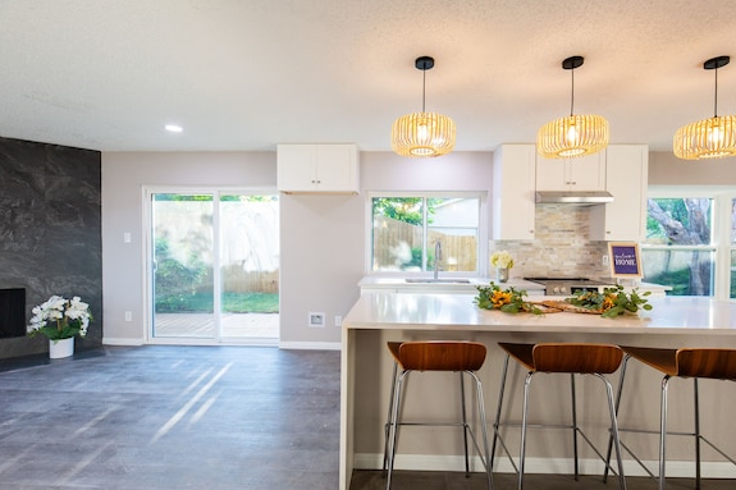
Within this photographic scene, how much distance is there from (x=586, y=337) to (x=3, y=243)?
5386mm

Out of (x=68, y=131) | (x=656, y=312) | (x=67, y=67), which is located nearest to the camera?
(x=656, y=312)

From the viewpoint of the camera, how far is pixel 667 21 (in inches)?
66.9

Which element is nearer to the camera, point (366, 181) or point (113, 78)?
point (113, 78)

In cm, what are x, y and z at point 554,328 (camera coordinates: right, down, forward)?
(84, 38, 156)

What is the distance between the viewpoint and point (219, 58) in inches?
87.2

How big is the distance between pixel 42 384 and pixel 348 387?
3.16m

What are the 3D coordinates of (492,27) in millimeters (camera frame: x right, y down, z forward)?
(627, -1089, 1802)

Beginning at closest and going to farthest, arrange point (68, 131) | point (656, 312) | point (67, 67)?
point (656, 312), point (67, 67), point (68, 131)

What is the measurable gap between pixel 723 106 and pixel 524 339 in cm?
257

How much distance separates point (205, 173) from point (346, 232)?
6.06ft

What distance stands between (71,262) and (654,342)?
216 inches

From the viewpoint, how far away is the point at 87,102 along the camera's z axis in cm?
296

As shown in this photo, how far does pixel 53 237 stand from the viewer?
4.11m

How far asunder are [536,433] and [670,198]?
12.5 ft

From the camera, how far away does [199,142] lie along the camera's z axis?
13.1 feet

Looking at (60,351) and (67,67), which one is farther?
(60,351)

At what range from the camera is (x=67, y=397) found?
9.66 feet

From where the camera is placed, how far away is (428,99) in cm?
270

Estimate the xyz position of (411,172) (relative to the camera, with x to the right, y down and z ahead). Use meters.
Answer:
(0.52, -0.85, 4.19)

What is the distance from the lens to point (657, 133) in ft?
11.0

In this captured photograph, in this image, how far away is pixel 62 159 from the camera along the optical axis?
13.7 feet
